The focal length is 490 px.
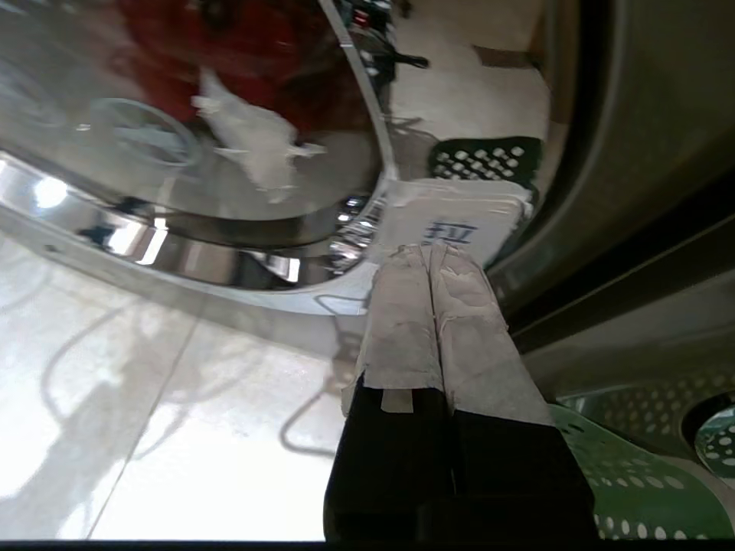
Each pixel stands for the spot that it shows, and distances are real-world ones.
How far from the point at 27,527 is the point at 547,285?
76.4 centimetres

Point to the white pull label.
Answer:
[457, 222]

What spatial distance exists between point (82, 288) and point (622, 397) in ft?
2.552

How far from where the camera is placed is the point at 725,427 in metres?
0.340

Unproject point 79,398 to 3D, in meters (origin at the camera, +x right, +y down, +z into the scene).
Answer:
(-0.429, 0.183, 0.748)

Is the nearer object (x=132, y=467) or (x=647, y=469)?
(x=647, y=469)

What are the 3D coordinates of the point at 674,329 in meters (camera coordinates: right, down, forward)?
(0.183, 0.032, 0.286)

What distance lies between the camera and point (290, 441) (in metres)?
0.752

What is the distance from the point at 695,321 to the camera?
0.267m

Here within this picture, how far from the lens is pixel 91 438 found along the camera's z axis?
0.732 meters

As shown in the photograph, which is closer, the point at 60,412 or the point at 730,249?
the point at 730,249

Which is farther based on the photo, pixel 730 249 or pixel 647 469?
pixel 647 469

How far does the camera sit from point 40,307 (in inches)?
30.88

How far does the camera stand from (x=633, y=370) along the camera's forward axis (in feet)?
1.168

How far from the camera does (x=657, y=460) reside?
483mm

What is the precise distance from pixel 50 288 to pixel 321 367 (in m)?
0.445

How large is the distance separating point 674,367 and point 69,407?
78.3 centimetres

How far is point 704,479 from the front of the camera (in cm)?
46.8
